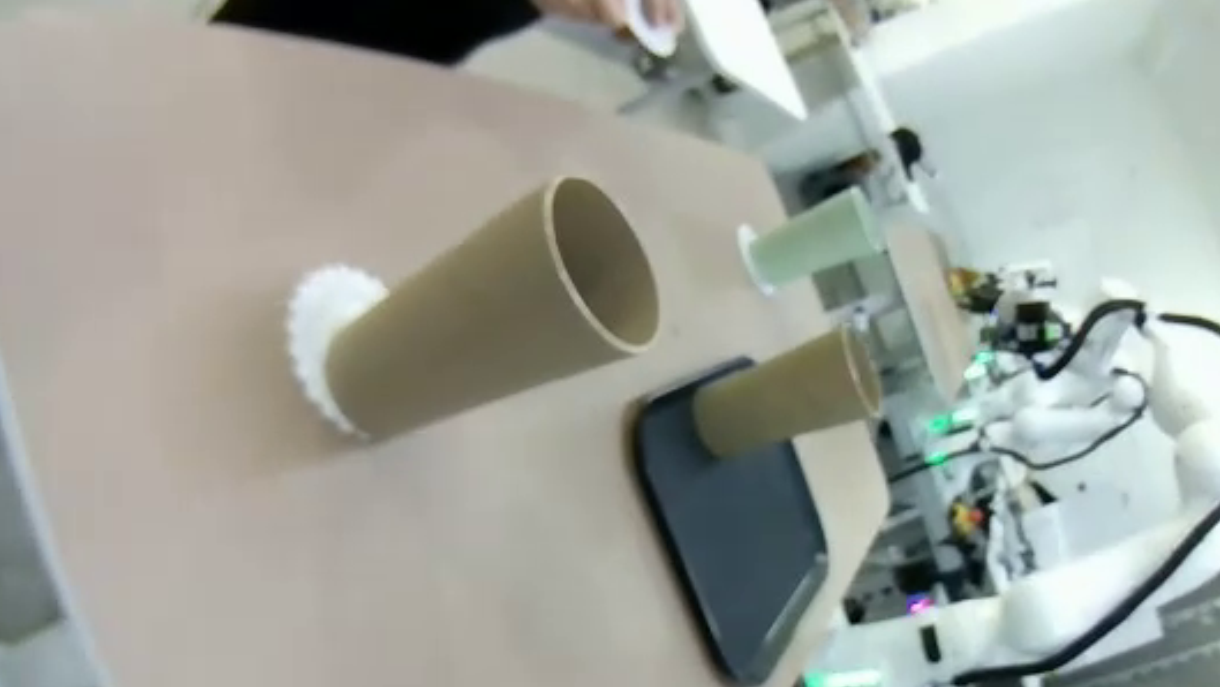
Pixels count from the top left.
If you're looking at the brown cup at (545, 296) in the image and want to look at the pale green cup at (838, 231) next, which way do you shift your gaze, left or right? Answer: right
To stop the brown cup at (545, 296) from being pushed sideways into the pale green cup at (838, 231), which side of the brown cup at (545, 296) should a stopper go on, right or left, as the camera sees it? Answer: right
